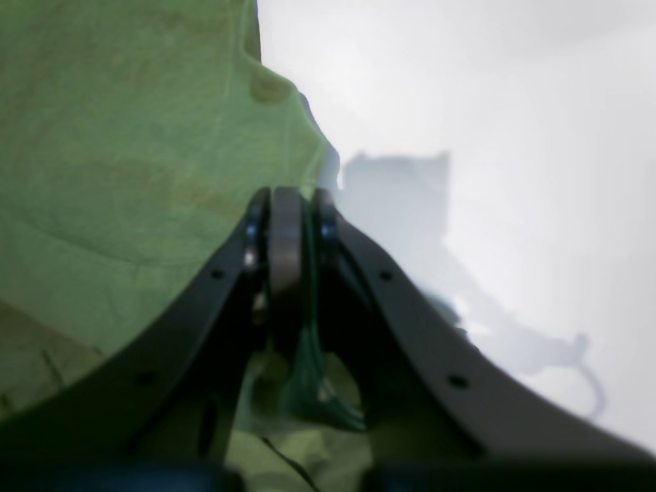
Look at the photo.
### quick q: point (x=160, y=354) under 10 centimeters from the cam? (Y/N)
Y

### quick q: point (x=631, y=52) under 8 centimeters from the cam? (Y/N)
N

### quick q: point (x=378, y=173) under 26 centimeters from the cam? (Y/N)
Y

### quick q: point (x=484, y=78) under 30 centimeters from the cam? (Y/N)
Y

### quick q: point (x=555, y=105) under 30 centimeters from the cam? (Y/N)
Y

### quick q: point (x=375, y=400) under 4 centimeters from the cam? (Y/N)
N

